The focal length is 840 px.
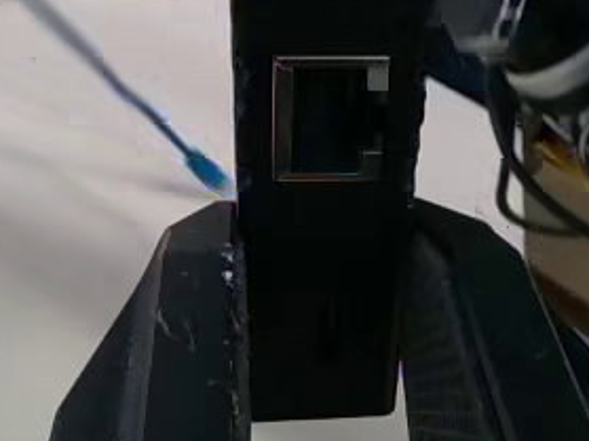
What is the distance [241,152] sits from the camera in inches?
3.48

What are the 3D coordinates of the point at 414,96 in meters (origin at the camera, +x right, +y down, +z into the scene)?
(0.012, -0.013, 0.087)

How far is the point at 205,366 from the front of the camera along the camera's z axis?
0.221 feet

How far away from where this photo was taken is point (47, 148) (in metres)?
0.38

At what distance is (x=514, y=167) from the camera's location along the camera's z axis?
0.35m

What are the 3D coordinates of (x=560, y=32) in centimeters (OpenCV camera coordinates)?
(9.7, -6.9, 30.6)

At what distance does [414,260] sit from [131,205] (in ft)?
0.99

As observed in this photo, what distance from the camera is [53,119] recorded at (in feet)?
1.33

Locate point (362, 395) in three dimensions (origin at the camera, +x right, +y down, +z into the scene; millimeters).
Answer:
(8, 21, 102)

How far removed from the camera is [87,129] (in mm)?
411

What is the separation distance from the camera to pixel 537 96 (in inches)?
12.60

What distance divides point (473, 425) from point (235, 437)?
1.9 cm

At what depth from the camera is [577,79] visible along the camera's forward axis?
311 millimetres

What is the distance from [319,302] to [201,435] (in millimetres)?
35

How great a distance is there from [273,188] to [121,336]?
0.079 feet

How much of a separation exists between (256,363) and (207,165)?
33.6 centimetres

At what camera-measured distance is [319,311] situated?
0.10m
